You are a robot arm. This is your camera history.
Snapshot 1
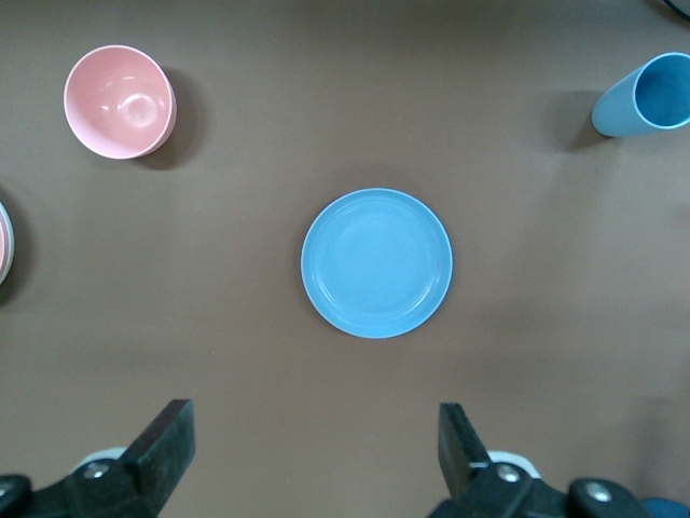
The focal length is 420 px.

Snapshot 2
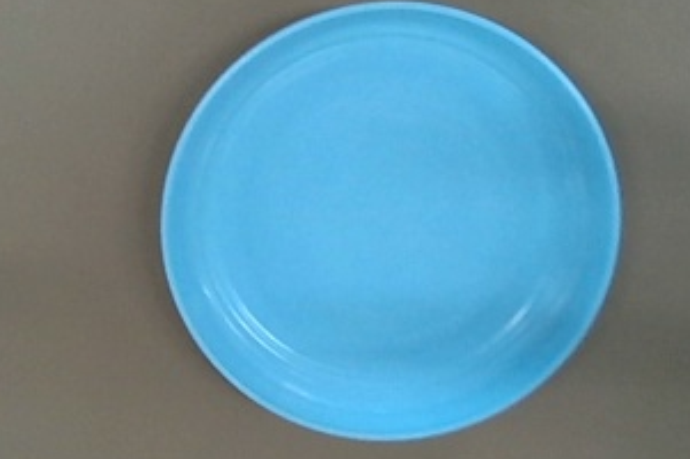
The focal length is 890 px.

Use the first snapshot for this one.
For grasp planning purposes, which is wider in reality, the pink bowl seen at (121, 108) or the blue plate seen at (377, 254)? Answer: blue plate
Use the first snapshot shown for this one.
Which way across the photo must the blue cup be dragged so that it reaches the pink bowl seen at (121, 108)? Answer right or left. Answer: left
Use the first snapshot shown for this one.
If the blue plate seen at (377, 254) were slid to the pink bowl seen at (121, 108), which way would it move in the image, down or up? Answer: up
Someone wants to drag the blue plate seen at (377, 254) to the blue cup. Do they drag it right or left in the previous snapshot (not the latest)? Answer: right
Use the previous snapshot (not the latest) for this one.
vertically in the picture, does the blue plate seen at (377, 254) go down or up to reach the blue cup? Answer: up
